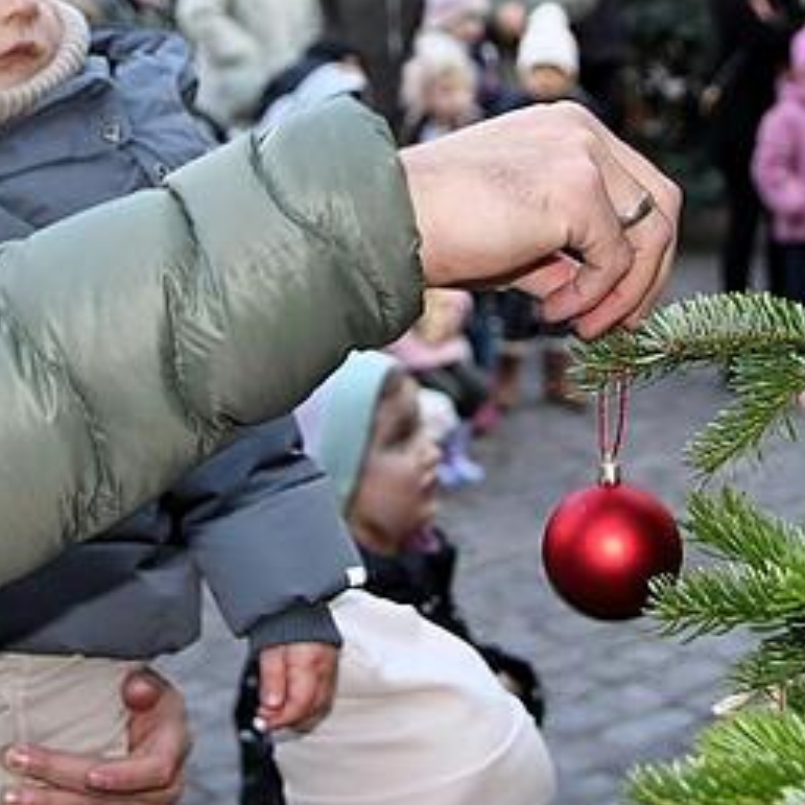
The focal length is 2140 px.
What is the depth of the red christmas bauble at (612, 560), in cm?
201.4
